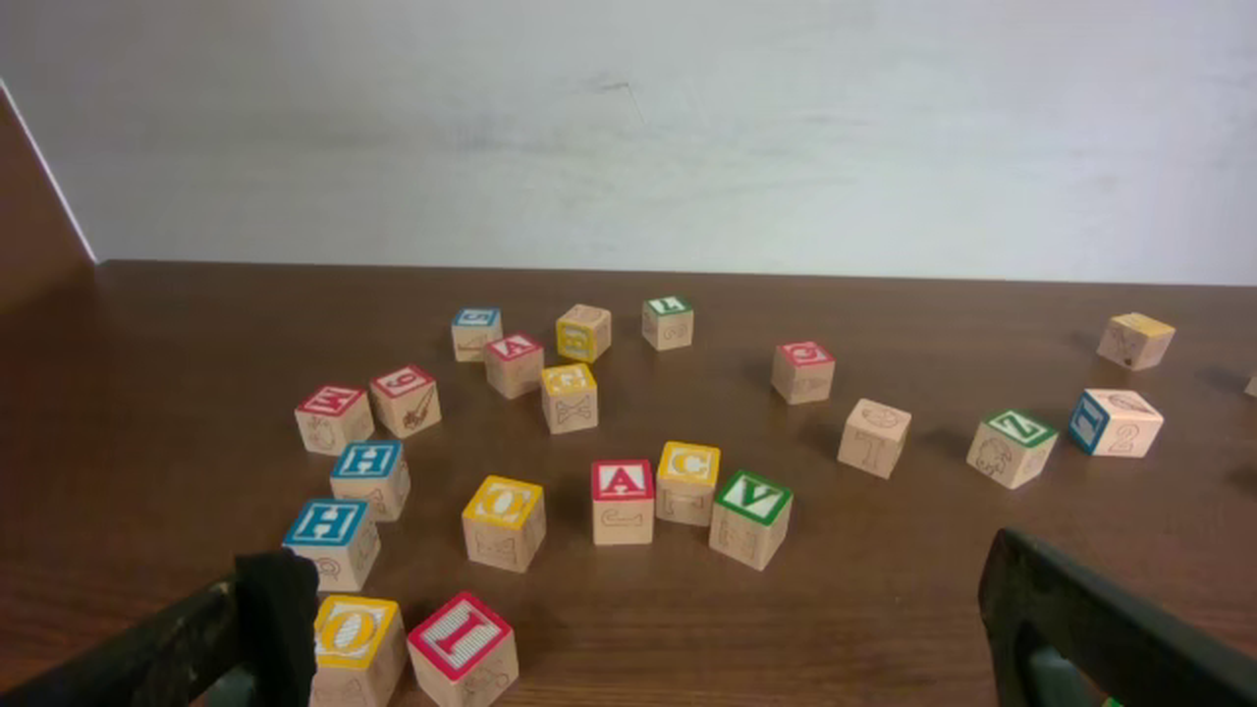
Query: For a person standing opposite the camera and facing it, which side of the cube at (x=1114, y=421) is the block at (x=503, y=513) on from their point of view, right or left? Format: JSON
Result: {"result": "right"}
Query: If I'm looking into the lens and want the cube at (x=1114, y=421) moved next to the block at (x=503, y=513), do I move it to my left or right? Format: JSON
Result: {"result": "right"}
